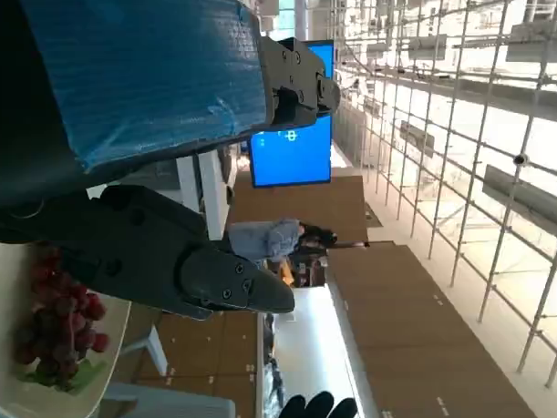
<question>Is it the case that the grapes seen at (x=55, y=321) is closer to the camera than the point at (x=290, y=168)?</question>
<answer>yes</answer>
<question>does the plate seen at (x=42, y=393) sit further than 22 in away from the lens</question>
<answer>no</answer>
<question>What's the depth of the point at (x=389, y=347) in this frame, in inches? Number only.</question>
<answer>97.1</answer>
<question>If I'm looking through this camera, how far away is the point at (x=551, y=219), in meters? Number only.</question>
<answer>2.637</answer>
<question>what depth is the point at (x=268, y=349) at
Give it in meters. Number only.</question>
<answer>2.492</answer>
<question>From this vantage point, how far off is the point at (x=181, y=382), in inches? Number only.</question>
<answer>82.5</answer>
